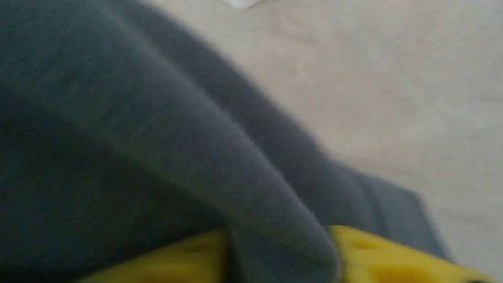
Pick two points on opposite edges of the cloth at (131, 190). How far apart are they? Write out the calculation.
Actual size ≈ 6.3 cm
Edges: (70, 274), (225, 61)
Size in pixels = √((225 − 70)² + (274 − 61)²) = 263 px
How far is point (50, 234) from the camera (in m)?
0.07
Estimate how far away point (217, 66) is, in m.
0.10
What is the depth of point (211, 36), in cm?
46.2
